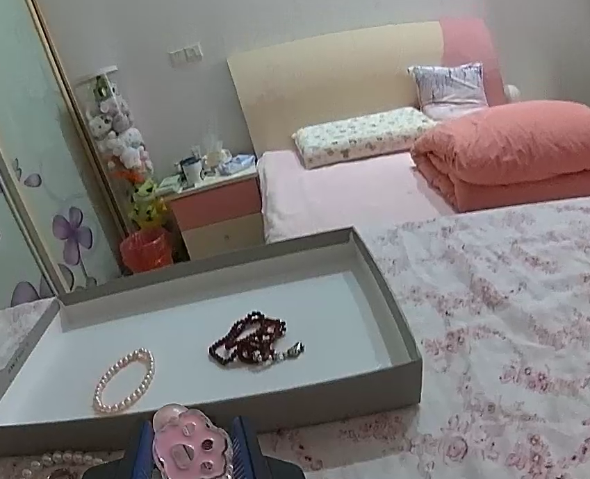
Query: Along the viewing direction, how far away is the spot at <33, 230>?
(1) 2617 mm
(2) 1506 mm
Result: 2
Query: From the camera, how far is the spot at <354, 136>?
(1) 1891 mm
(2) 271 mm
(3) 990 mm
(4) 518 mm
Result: 1
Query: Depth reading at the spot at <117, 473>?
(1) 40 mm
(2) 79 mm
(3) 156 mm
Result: 2
